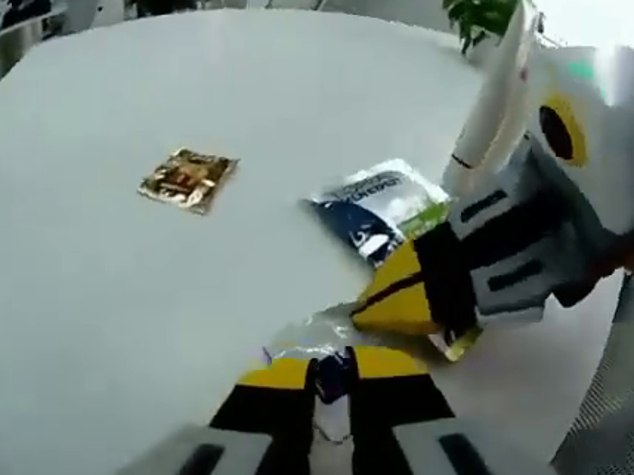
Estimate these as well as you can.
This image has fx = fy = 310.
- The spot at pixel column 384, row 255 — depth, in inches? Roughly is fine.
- 8 in
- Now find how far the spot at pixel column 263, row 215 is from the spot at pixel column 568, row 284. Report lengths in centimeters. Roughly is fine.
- 19 cm
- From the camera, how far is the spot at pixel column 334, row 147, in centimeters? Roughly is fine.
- 29 cm
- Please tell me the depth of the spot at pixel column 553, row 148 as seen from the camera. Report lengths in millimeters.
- 91 mm
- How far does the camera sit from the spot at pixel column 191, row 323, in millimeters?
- 158 mm
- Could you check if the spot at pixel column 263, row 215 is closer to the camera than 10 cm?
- No
